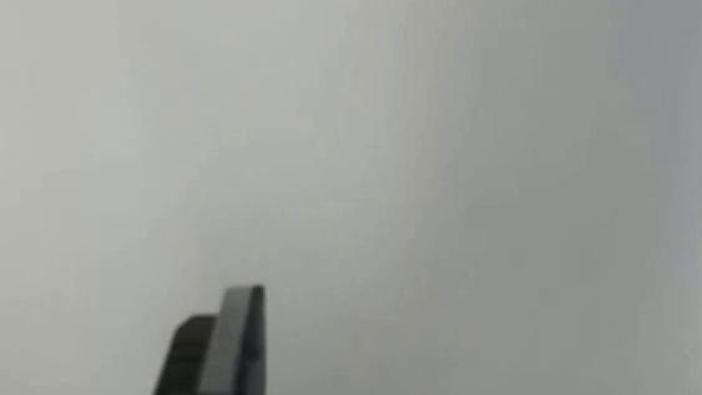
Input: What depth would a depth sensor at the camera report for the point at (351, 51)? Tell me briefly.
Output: Depth: 46.7 cm.
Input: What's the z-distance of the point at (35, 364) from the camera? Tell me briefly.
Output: It's 53.3 cm away.
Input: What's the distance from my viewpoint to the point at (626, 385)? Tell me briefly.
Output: 50.9 cm.
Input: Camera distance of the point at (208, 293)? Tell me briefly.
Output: About 51.3 cm from the camera.
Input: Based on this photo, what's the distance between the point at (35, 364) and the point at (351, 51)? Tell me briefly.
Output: Approximately 26.1 cm.
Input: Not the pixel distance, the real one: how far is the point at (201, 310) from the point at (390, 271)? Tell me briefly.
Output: Around 11.0 cm, point to point.
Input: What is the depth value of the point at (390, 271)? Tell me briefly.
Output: Maybe 50.2 cm.
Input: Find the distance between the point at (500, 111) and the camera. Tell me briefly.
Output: Roughly 47.4 cm from the viewpoint.
